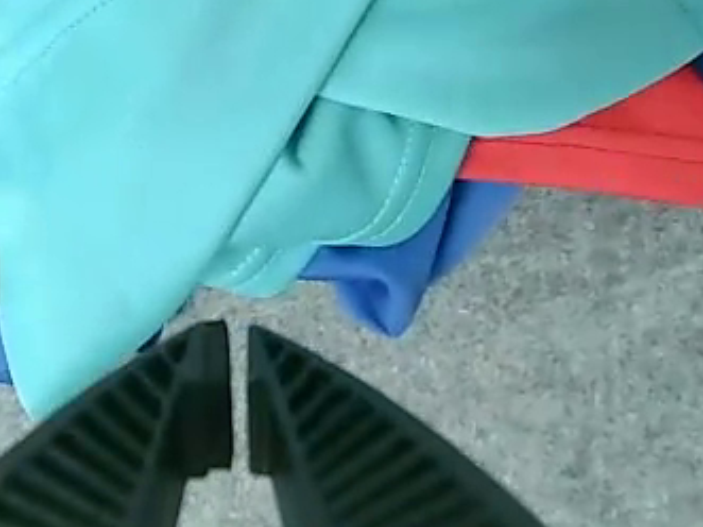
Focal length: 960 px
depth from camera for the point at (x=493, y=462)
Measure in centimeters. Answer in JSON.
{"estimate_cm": 28.2}
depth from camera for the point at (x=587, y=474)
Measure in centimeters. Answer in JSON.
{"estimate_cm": 27.7}
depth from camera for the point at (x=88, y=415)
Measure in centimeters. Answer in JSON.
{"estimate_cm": 10.9}
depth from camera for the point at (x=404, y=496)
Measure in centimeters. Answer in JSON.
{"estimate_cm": 9.8}
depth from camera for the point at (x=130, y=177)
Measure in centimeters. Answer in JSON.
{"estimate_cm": 20.4}
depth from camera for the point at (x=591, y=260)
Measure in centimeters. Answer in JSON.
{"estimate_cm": 26.9}
